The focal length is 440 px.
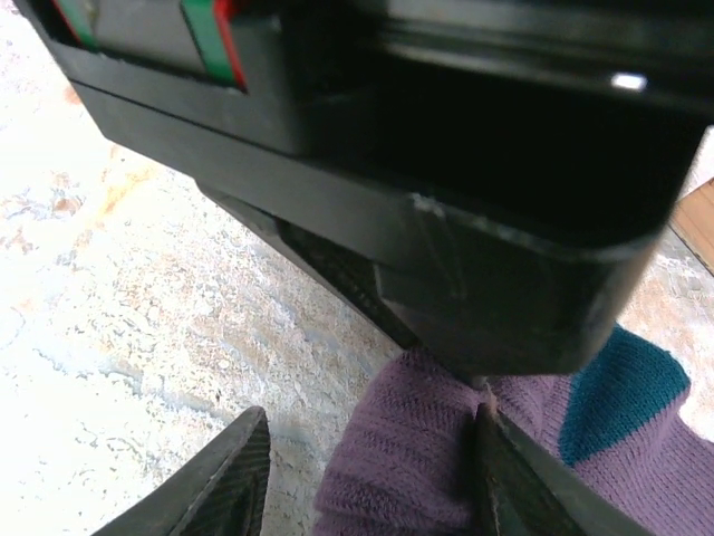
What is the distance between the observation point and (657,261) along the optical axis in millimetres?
183

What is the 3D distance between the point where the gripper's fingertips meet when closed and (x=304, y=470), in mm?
27

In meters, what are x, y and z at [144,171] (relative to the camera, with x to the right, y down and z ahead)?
(-0.069, -0.031, 0.138)

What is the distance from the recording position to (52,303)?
0.112m

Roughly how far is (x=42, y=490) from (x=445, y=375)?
91mm

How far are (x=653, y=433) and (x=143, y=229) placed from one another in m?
0.161

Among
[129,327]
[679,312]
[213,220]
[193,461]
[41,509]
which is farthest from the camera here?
[679,312]

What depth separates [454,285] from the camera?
0.034 m

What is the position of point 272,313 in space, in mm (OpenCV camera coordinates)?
(-26, 13, 127)

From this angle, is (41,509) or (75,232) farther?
(75,232)

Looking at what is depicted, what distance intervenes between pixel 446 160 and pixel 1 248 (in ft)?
0.434

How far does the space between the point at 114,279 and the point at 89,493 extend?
0.174ft

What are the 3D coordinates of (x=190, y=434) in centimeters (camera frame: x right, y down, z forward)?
(-4.2, 4.1, 10.6)

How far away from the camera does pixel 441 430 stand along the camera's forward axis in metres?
0.088

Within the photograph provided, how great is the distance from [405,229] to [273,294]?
0.102 meters

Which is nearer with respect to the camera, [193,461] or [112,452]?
[193,461]

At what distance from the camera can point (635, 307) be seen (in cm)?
16.7

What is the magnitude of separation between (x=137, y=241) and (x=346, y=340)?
0.221 ft

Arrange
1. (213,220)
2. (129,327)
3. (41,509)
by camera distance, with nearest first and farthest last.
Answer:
(41,509) < (129,327) < (213,220)

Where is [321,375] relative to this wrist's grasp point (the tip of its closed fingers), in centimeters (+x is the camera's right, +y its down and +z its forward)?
(-1.3, -0.5, 2.7)

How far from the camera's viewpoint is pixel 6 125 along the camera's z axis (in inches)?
5.22

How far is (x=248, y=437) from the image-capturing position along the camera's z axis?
3.06 inches

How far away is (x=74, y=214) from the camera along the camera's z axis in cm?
12.5

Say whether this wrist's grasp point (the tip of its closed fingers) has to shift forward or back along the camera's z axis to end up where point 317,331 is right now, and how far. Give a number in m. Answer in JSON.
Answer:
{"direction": "forward", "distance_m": 0.033}

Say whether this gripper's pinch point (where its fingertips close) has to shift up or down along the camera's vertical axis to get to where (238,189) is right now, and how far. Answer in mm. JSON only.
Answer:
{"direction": "up", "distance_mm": 43}

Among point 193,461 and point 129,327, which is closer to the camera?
point 193,461

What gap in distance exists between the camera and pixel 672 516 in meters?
0.122
